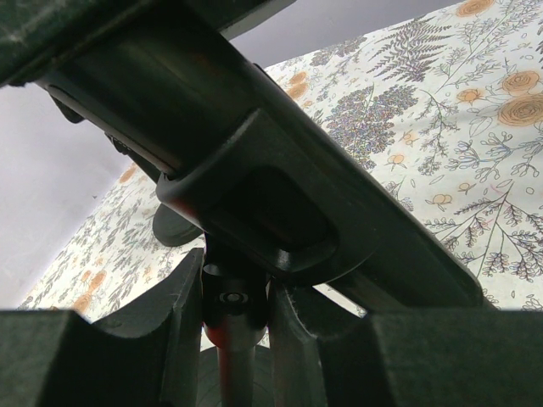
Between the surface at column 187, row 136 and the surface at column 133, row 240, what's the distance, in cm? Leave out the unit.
47.0
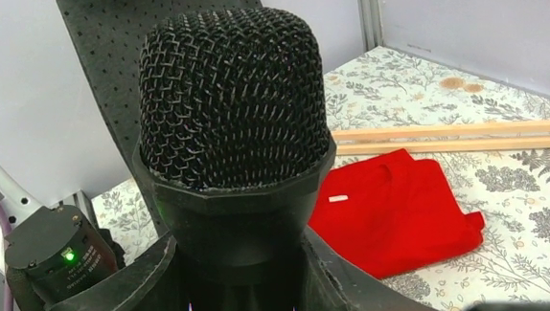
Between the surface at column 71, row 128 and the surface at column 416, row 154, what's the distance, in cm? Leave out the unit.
59.4
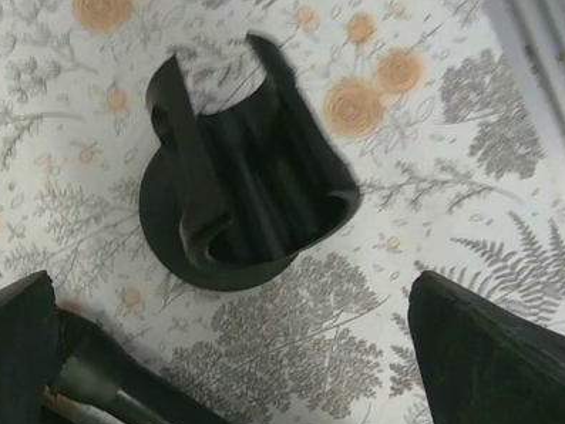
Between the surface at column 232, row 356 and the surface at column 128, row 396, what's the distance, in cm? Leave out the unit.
7.3
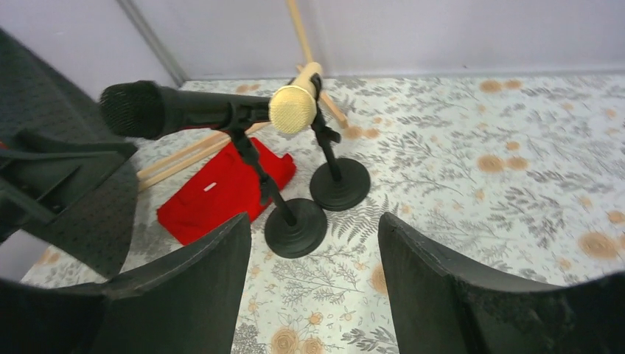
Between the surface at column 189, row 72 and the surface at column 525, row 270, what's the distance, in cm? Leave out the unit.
98.6
